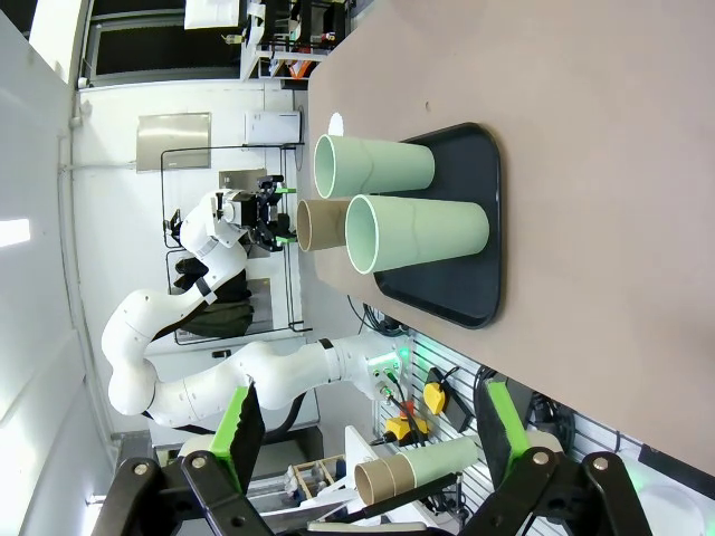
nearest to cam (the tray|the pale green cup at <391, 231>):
The pale green cup
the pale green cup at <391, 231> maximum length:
7 inches
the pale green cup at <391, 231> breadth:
3 inches
